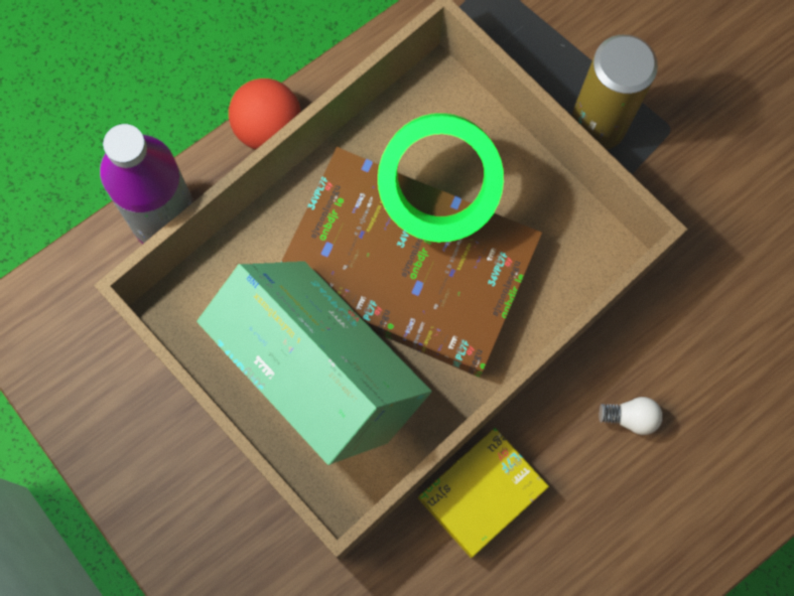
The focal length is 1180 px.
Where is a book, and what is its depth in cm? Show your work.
Pixel: (409, 270)
Edge pixels: (303, 216), (511, 305)
Size in the image = √((511 - 303)² + (305 - 216)²) = 226 px
Physical size ≈ 19.8 cm
Depth = focal length · physical size / size in the image = 1180 · 19.8 / 226 = 103.4 cm
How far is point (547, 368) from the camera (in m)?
1.041
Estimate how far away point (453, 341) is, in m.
1.010
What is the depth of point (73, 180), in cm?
181.4
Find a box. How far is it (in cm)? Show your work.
Pixel: (482, 492)
Edge pixels: (443, 528), (521, 457)
Size in the image = √((521 - 443)² + (528 - 457)²) = 105 px
Physical size ≈ 8.9 cm
Depth = focal length · physical size / size in the image = 1180 · 8.9 / 105 = 100.0 cm
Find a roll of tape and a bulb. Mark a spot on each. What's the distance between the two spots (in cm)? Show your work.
Roll of tape: pixel (441, 223), depth ≈ 99.0 cm
Bulb: pixel (633, 415), depth ≈ 100.2 cm
Offset in the image plane ≈ 23.1 cm
Depth offset = 100.2 - 99.0 = 1.2 cm
Straight-line distance = √(offset in the image plane² + depth offset²) = √(23.1² + 1.2²) = 23.1 cm
